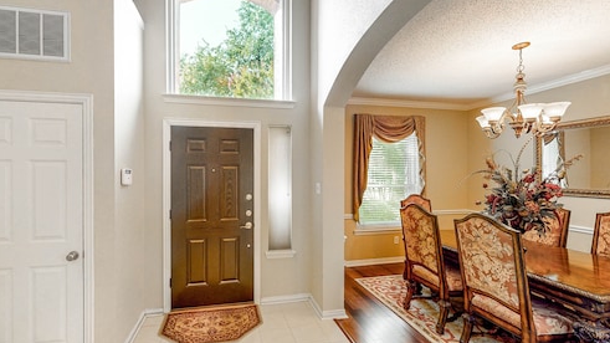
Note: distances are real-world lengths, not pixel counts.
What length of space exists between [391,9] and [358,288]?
10.2ft

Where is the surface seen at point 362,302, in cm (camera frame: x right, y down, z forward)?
(62, 150, 325)

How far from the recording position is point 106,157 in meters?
1.91

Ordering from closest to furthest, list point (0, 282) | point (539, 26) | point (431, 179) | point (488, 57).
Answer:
point (0, 282) < point (539, 26) < point (488, 57) < point (431, 179)

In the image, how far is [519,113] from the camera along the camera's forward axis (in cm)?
300

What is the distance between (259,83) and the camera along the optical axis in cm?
327

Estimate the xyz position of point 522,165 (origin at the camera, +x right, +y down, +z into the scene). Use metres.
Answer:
(3.21, -0.08, 4.59)

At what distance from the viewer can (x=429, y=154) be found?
197 inches

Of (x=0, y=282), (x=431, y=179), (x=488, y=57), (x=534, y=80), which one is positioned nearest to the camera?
(x=0, y=282)

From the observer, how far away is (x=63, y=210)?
1.82 m

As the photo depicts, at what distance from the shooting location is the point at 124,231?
2.19m

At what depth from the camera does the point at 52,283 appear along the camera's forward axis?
180 centimetres

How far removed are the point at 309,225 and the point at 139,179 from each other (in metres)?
1.90

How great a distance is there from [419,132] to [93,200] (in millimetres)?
4596

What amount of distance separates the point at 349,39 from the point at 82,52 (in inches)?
80.4

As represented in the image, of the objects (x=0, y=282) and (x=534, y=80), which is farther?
(x=534, y=80)

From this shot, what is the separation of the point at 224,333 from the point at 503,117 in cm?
357

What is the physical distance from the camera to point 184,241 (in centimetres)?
282

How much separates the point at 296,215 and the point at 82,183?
6.82 feet

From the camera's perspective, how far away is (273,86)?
331 centimetres

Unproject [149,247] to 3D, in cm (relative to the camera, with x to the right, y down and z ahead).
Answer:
(-164, 80, 270)

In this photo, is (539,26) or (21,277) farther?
(539,26)
